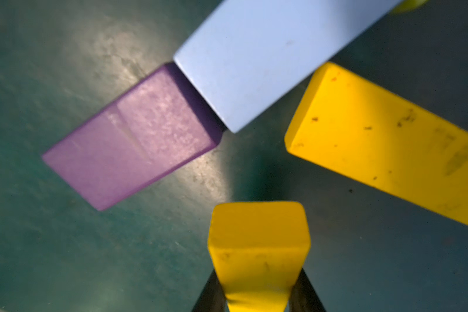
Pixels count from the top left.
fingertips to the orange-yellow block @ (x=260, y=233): 4.1 centimetres
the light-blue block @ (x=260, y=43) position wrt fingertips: right 0.1 centimetres, up 9.3 centimetres and forward 0.3 centimetres
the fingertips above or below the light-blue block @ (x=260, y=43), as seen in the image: below
